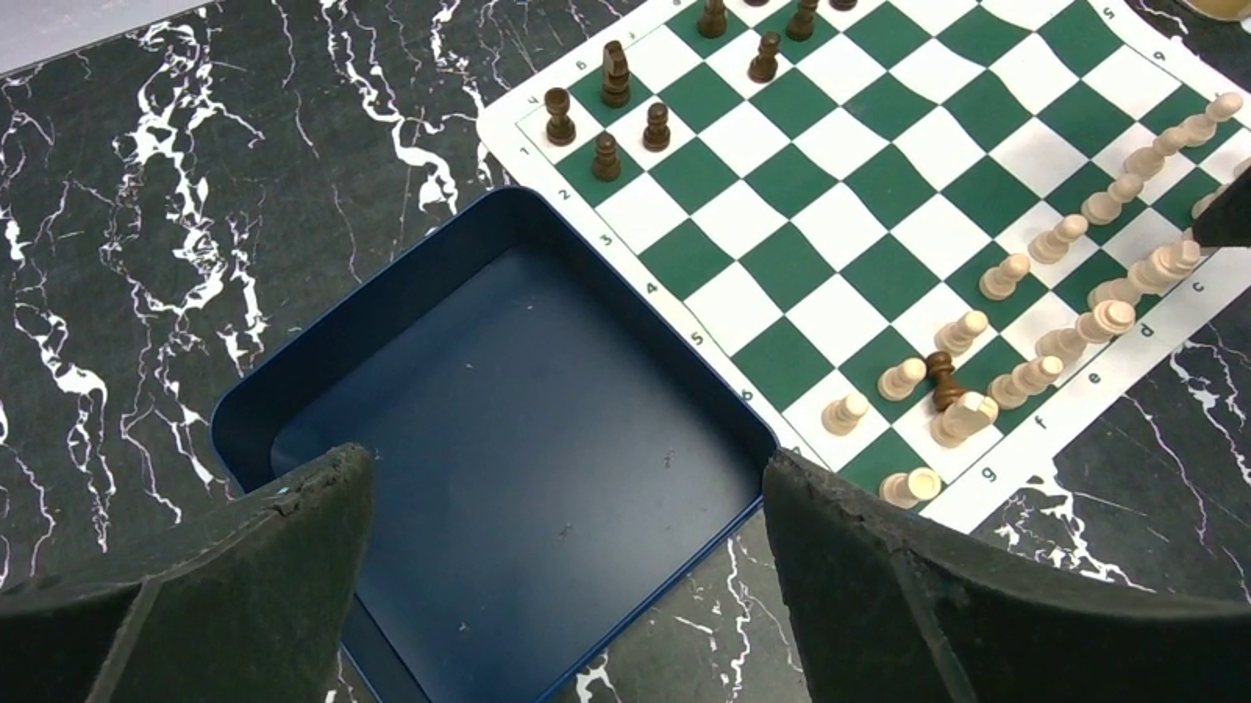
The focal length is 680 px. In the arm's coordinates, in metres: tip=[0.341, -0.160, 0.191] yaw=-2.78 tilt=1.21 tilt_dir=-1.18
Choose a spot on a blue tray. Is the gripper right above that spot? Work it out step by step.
Blue tray: at (563, 438)
Where the gripper would land: (593, 543)
Gap right in the image ≈ -0.014 m
Gap up in the image ≈ 0.049 m
Image right, in the arm's axes = (cos(yaw), sin(yaw)) = (cos(-2.78), sin(-2.78)) = (-0.935, -0.354)
Image up, in the arm's axes = (-sin(yaw), cos(yaw)) = (0.354, -0.935)
Move = gap right * image right + gap up * image up = -0.014 * (-0.935, -0.354) + 0.049 * (0.354, -0.935) = (0.030, -0.041) m
Target = tip + move = (0.341, -0.160) + (0.030, -0.041) = (0.371, -0.201) m
Length of the move = sqrt(0.030^2 + (-0.041)^2) = 0.051 m
Lined up (within 0.02 m)? 0.051 >= 0.02, so no
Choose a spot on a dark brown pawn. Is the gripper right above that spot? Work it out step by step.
Dark brown pawn: at (766, 61)
Where the gripper would land: (593, 543)
Gap right in the image ≈ 0.098 m
Gap up in the image ≈ 0.260 m
Image right, in the arm's axes = (cos(yaw), sin(yaw)) = (cos(-2.78), sin(-2.78)) = (-0.935, -0.354)
Image up, in the arm's axes = (-sin(yaw), cos(yaw)) = (0.354, -0.935)
Move = gap right * image right + gap up * image up = 0.098 * (-0.935, -0.354) + 0.260 * (0.354, -0.935) = (0.000, -0.278) m
Target = tip + move = (0.341, -0.160) + (0.000, -0.278) = (0.341, -0.438) m
Length of the move = sqrt(0.000^2 + (-0.278)^2) = 0.278 m
Lined up (within 0.02 m)? 0.278 >= 0.02, so no
